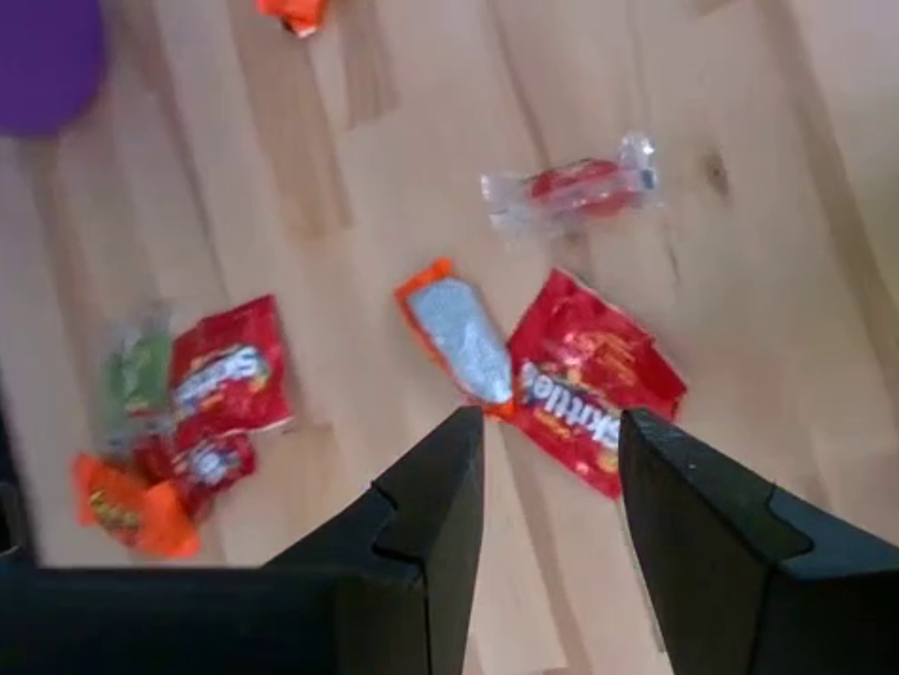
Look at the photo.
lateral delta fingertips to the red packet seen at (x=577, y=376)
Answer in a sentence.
The arm's lateral step to align the jaws with the red packet seen at (x=577, y=376) is 0.020 metres right.
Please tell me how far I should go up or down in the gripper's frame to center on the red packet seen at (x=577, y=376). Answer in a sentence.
In the gripper's own frame, the vertical correction needed to align with the red packet seen at (x=577, y=376) is 0.058 metres down.
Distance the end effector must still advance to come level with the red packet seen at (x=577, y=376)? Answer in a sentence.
Depth-wise, along the approach, the red packet seen at (x=577, y=376) lies in front of the fingers by 0.158 metres.
